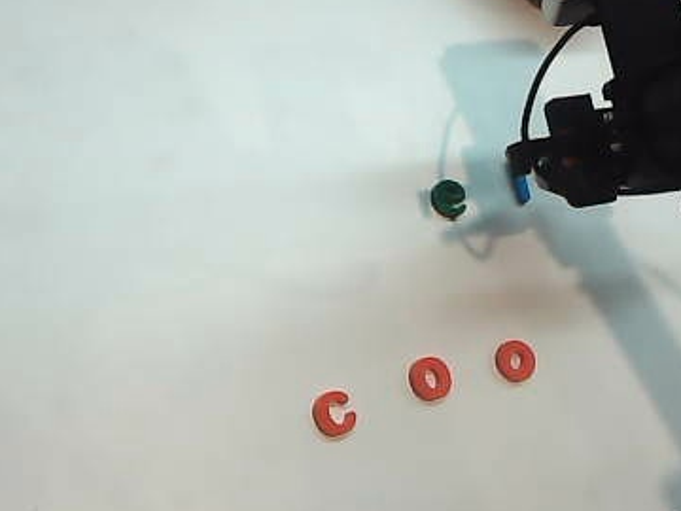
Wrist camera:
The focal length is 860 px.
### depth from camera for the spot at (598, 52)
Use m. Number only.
0.629

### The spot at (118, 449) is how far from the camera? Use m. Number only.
0.418

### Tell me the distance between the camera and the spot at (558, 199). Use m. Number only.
0.569

